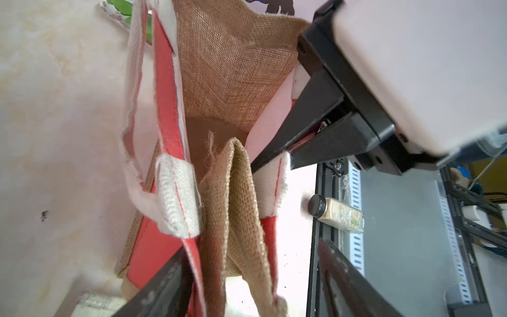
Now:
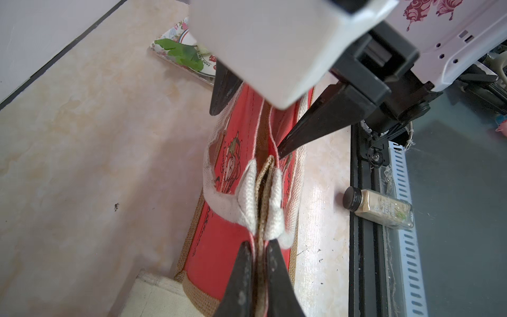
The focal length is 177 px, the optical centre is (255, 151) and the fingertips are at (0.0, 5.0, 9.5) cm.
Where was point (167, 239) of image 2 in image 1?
[116, 254]
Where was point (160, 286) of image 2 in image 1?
[110, 309]
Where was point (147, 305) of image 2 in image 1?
out of view
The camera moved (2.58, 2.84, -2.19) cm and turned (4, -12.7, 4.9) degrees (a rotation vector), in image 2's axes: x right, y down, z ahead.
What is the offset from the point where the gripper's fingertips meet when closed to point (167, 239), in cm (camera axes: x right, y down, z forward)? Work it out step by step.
Same point in image 1: (116, 254)
Lens distortion: small
With the camera's turn undone = (116, 254) rotated by (-4, 12.7, -4.9) degrees = (175, 266)
Shift in y = 266 - 239 = 27 px
Pixels from centre = 266 - 151 = 115 px
Depth = (focal length · move down - pixels from centre · move ahead) / shift = (177 · 2.84 - 115 · (-2.19)) / 27 = (502.68 - (-251.85)) / 27 = 754.53 / 27 = 27.9 cm
Right of the camera ≈ -13.9 cm
Down from the camera ≈ 13.0 cm
Offset = (right, down, depth) - fingertips = (-13.9, 13.0, 27.9) - (0.0, 5.0, 9.5) = (-13.9, 8.0, 18.4) cm
If I closed now, would that point be between the fingertips? no
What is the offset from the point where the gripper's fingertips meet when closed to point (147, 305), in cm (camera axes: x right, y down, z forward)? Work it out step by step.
Same point in image 1: out of view, so can't triangulate
Estimated depth ≈ 23.2 cm
Right of the camera ≈ -14.2 cm
Down from the camera ≈ 18.9 cm
Offset = (right, down, depth) - fingertips = (-14.2, 18.9, 23.2) - (0.0, 5.0, 9.5) = (-14.2, 13.9, 13.7) cm
If I closed now, would that point be between the fingertips? no
